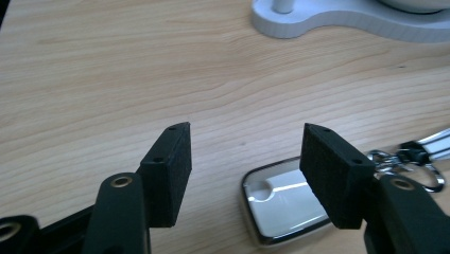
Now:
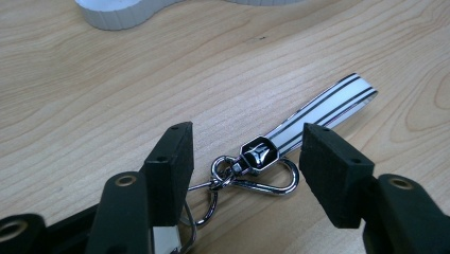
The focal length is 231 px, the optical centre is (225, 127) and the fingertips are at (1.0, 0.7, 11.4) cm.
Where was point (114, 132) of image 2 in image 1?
[281, 113]
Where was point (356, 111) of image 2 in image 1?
out of view
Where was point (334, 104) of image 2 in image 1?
out of view
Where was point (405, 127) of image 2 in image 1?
out of view
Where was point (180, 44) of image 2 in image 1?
[330, 59]
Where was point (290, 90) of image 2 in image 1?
[429, 113]
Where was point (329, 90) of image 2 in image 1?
out of view
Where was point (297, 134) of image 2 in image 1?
[448, 148]
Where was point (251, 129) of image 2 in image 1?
[394, 136]
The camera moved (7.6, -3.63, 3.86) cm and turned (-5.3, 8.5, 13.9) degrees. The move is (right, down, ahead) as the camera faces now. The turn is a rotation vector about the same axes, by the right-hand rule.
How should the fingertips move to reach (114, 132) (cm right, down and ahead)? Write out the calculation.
Same point in image 1: (281, 113)
Lens distortion: small
Corrected for the turn = (281, 113) rotated by (5.3, -8.5, -13.9) degrees = (239, 83)
Disparity in x = 239 - 114 = 125 px
Pixels from centre = 239 - 225 = 14 px
Depth = (focal length × move right - pixels from centre × move ahead) / disparity = (231 × 7.6 - 14 × 3.86) / 125 = (1755.6 - 54.04) / 125 = 1701.56 / 125 = 13.6 cm
Right of the camera = (x - centre x) × depth / focal length = (114 - 225) × 13.6 / 231 = -6.5 cm
Down from the camera = (y - centre y) × depth / focal length = (132 - 127) × 13.6 / 231 = 0.3 cm
Offset = (right, down, depth) - fingertips = (-6.5, 0.3, 13.6) - (1.0, 0.7, 11.4) = (-7.5, -0.4, 2.2) cm
Would the fingertips close on that exact spot? no
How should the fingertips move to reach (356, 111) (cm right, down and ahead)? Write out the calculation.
Same point in image 1: out of view, so can't triangulate
Depth ≈ 13.2 cm
Right of the camera = (x - centre x) × depth / focal length = (356 - 225) × 13.2 / 231 = 7.5 cm
Down from the camera = (y - centre y) × depth / focal length = (111 - 127) × 13.2 / 231 = -0.9 cm
Offset = (right, down, depth) - fingertips = (7.5, -0.9, 13.2) - (1.0, 0.7, 11.4) = (6.5, -1.6, 1.8) cm
Would the fingertips close on that exact spot? no
